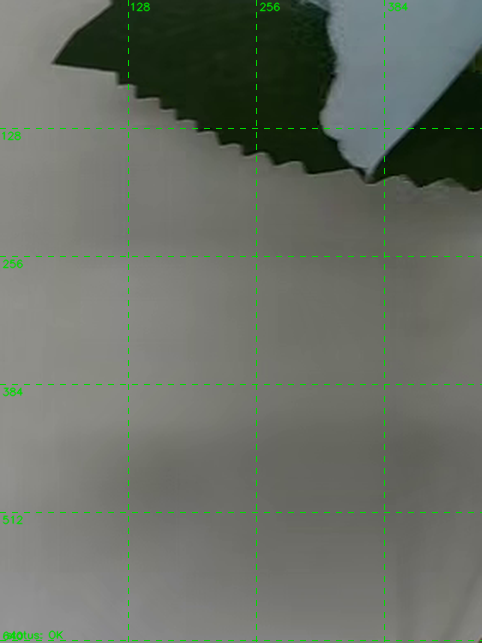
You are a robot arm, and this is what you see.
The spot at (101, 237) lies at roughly 6in from the camera.
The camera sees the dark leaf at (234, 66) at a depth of 4in.
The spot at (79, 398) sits 7in from the camera.
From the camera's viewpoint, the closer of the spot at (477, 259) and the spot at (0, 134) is the spot at (0, 134).
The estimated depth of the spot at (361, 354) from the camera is 7in.
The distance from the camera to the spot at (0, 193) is 6in.
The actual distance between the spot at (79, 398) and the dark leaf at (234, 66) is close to 4in.
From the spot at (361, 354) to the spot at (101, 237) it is 3in.
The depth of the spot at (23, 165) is 5in.
